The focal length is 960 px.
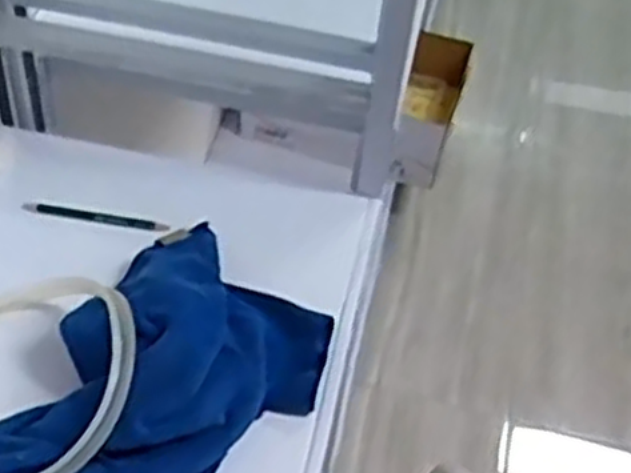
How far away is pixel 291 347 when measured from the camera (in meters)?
0.775

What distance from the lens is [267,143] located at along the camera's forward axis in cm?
93.5

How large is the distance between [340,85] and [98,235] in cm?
25.9

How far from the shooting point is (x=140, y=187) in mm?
953

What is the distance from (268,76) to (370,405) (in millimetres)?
1148

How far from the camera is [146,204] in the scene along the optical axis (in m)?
0.952

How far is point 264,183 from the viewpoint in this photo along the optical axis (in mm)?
974

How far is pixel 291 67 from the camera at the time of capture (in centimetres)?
89.3

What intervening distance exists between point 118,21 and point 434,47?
1523 mm

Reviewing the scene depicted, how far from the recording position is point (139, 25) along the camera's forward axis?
0.946 meters

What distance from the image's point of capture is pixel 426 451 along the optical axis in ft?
6.275

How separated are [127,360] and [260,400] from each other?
106 millimetres

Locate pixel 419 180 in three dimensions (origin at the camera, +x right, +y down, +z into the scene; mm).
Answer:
(242, -129, 2241)

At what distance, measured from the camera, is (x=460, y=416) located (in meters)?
1.975

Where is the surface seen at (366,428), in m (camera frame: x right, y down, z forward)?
(0.101, 0.383, 1.893)

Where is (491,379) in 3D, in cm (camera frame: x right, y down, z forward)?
(37.5, 30.5, 203.4)

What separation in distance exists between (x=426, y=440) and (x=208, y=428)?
4.260 feet

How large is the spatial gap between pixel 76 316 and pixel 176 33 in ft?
1.067
